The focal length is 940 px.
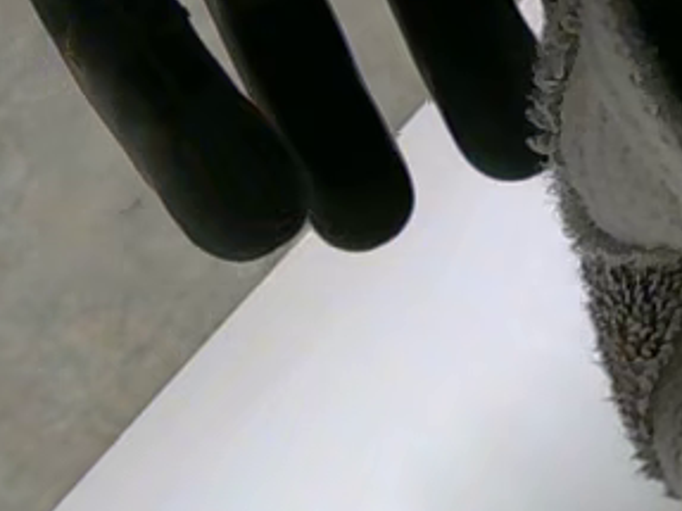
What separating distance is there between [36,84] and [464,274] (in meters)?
0.34

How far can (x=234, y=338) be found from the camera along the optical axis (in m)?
0.64

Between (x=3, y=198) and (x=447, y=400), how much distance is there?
37.9 cm

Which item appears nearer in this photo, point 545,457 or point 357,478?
point 545,457

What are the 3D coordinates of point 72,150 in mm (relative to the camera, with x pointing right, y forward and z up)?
(-169, 638, 67)

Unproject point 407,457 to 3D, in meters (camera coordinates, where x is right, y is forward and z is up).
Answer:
(0.026, 0.358, -0.077)

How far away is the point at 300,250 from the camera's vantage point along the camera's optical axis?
0.66 metres

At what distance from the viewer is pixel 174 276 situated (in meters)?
0.67

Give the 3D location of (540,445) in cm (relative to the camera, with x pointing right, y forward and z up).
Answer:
(6.5, 29.8, -6.2)

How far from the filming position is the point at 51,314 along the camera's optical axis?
654 millimetres

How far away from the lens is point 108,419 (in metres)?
0.68

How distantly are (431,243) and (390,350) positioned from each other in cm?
7.7

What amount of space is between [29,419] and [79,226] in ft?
0.44

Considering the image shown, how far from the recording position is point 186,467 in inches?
21.03

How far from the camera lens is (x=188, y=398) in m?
0.62

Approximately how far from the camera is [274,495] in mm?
425

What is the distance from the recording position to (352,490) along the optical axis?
1.225 feet

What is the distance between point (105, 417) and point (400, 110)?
29.8 centimetres

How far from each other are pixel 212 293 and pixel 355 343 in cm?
23.1
